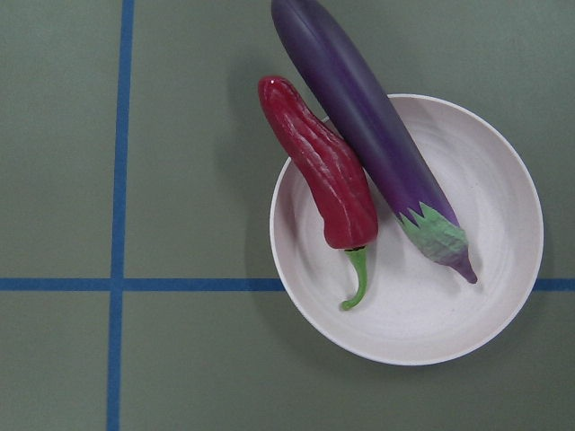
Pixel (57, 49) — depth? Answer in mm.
Estimated at 356 millimeters.
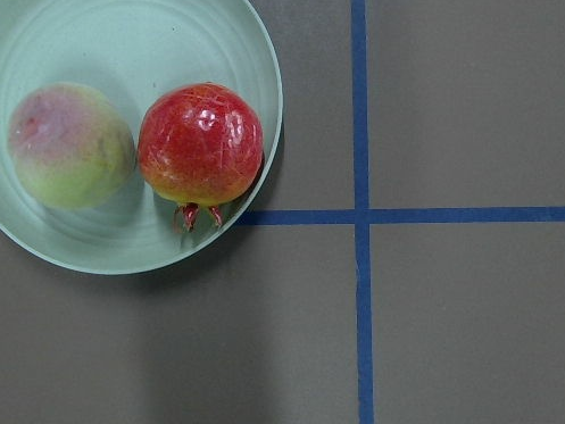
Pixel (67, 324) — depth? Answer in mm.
Estimated at 377 millimeters.
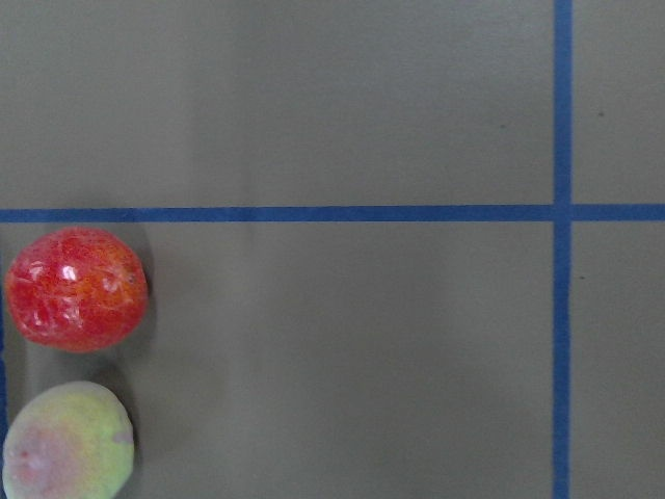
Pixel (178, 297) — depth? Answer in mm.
Estimated at 329 millimeters.
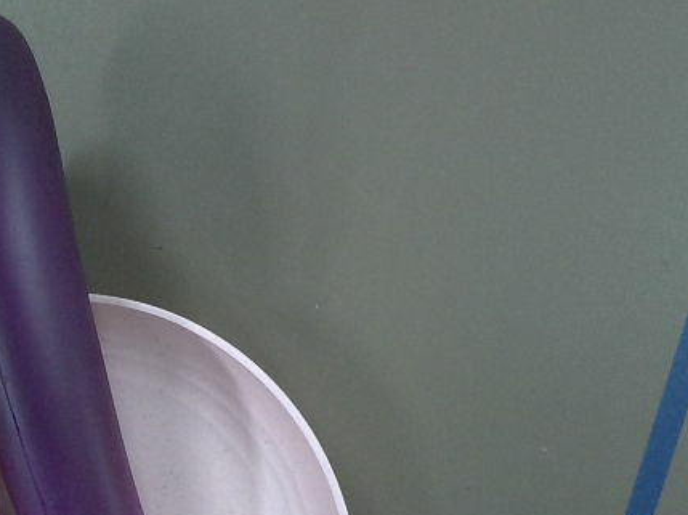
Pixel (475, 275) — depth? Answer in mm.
Estimated at 287 millimeters.
